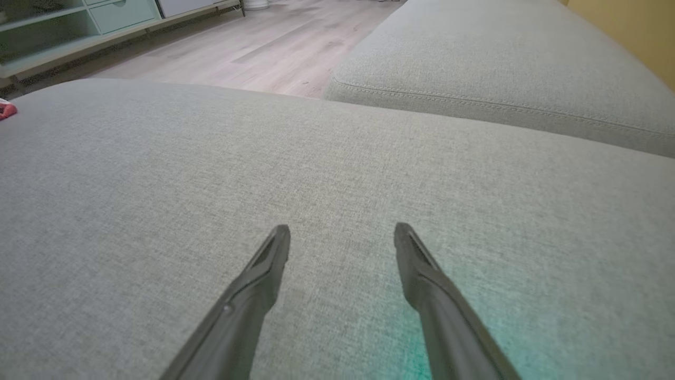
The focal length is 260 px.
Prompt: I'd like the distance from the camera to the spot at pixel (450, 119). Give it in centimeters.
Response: 23.7 centimeters

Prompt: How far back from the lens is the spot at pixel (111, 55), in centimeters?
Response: 177.3 centimeters

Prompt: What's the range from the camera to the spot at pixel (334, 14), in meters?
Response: 2.397 meters

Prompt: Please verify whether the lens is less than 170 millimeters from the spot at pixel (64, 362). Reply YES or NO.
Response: YES

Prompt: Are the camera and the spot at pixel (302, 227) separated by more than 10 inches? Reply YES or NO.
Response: NO

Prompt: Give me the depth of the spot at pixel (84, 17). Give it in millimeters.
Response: 1403 millimeters

